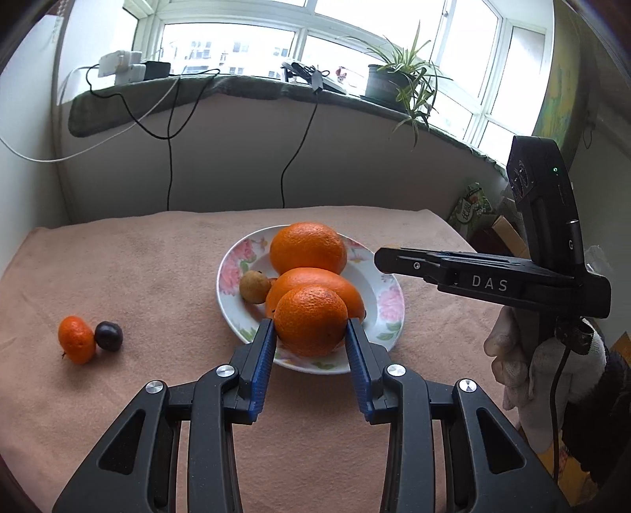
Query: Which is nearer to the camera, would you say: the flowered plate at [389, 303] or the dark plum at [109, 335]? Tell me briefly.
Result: Pretty sure it's the dark plum.
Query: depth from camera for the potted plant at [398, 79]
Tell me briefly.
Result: I'd estimate 41.0 centimetres.
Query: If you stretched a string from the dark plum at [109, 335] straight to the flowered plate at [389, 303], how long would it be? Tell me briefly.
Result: roughly 25.7 centimetres
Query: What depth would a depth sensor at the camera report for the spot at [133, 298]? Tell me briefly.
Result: Depth: 18.7 centimetres.
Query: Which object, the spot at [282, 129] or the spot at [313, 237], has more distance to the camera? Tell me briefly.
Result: That's the spot at [282, 129].
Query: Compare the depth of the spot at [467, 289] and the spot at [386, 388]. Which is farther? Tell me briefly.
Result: My answer is the spot at [467, 289].
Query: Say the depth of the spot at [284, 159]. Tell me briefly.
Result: Roughly 44.5 centimetres.
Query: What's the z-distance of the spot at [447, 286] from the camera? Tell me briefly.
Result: The camera is 11.8 centimetres from the spot at [447, 286].
